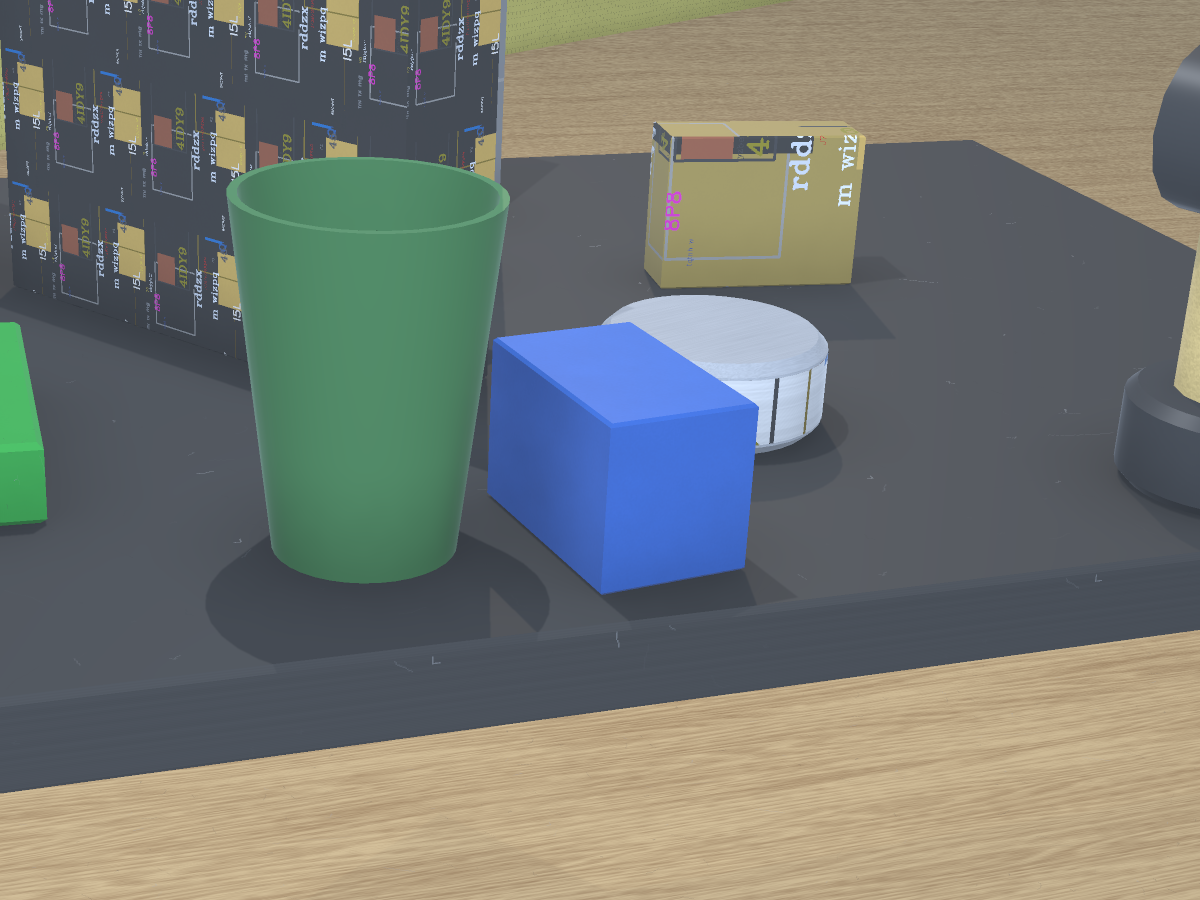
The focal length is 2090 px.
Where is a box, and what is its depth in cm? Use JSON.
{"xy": [753, 203], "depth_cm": 92.2}
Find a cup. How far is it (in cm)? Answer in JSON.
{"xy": [366, 353], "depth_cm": 60.3}
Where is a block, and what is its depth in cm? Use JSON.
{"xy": [621, 455], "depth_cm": 62.5}
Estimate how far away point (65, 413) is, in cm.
75.4
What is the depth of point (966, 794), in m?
1.949
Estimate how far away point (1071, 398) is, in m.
0.827
